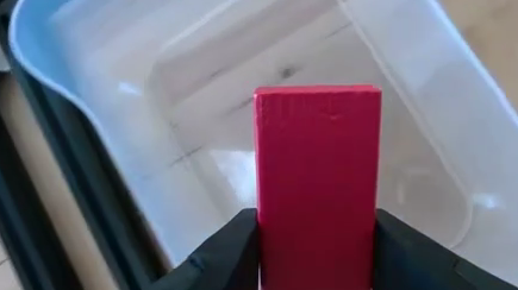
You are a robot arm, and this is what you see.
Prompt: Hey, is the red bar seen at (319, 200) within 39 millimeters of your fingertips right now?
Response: Yes.

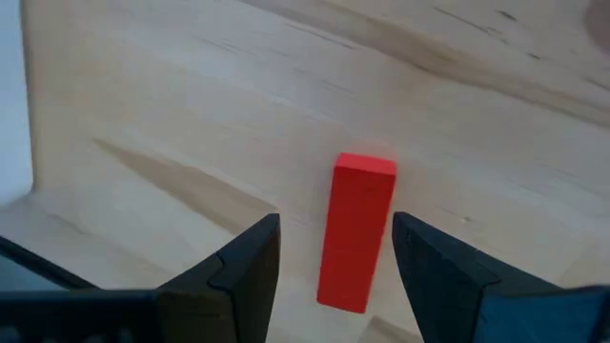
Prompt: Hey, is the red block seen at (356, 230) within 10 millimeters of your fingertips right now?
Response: No.

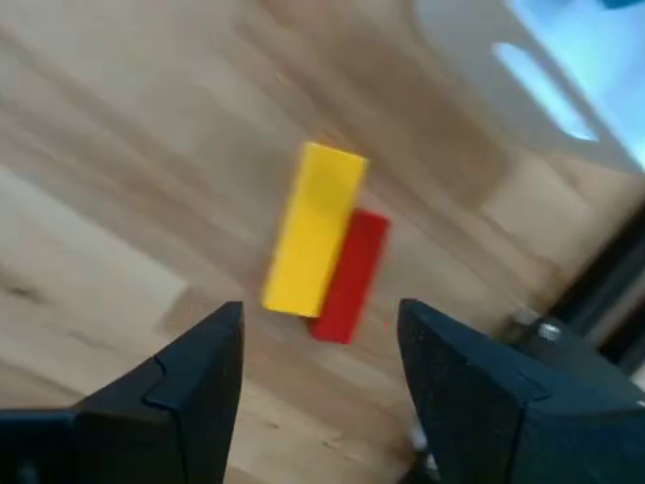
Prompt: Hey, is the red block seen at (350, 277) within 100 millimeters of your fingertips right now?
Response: No.

